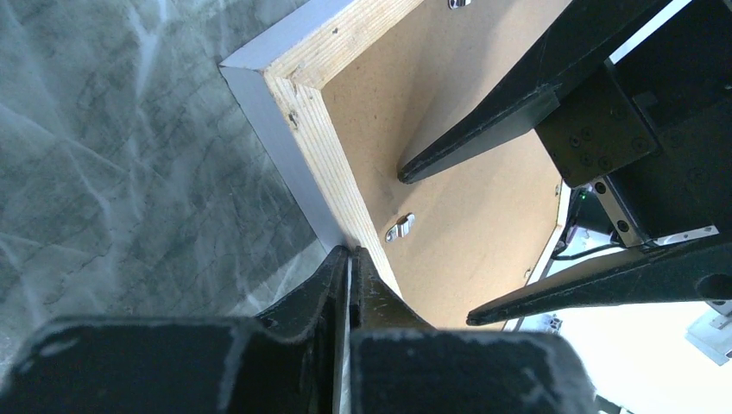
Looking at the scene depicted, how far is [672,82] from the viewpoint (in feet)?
0.449

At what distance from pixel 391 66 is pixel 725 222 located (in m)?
0.130

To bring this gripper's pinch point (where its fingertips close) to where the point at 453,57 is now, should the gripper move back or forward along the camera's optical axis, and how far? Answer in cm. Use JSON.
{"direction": "forward", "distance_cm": 3.0}

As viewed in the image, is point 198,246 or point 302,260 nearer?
point 198,246

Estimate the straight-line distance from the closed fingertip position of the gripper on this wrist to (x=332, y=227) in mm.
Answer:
15

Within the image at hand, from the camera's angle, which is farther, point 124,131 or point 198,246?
point 198,246

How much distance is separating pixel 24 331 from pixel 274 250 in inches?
2.86

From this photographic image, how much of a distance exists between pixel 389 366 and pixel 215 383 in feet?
0.047

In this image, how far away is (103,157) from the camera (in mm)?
89

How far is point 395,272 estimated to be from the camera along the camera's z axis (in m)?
0.202

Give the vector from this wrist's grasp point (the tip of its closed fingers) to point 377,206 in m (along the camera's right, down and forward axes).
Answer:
(0.012, -0.019, 0.019)

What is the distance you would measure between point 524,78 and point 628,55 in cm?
4.6

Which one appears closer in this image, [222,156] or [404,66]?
[222,156]

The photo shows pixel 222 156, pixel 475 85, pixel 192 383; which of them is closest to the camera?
pixel 192 383

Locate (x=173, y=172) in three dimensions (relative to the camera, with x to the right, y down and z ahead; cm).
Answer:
(-5.3, -1.0, 10.3)

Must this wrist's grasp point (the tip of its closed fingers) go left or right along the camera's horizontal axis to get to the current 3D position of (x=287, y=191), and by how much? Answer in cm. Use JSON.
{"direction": "left", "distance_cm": 2.2}

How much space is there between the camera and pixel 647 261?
0.120 metres

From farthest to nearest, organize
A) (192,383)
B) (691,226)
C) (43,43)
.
(691,226)
(43,43)
(192,383)

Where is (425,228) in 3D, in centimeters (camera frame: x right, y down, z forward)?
(3.5, 1.1, 21.2)

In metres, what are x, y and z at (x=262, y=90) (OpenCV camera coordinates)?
(-0.027, -0.032, 0.099)

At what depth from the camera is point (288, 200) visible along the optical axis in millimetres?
139

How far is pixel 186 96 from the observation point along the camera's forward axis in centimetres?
9.9

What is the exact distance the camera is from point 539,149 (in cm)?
34.6

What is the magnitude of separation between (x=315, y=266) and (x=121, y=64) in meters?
0.103

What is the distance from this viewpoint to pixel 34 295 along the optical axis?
0.086 metres

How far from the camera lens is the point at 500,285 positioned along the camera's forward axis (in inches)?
15.23
